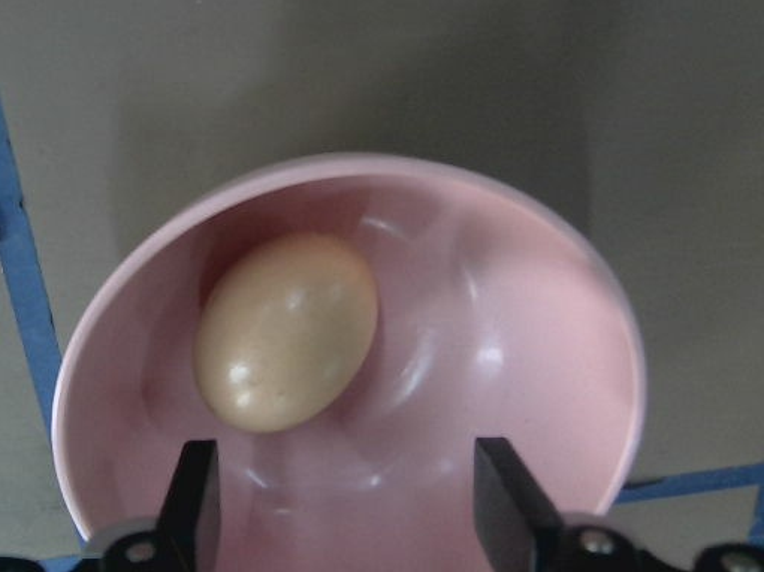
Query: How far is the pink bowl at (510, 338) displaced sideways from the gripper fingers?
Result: right 47mm
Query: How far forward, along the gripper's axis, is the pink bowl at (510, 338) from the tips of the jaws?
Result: 30mm
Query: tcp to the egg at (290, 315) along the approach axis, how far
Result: 16mm
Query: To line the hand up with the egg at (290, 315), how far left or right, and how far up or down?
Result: left 12mm, up 34mm
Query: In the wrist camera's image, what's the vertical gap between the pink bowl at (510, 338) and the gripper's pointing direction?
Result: up 25mm
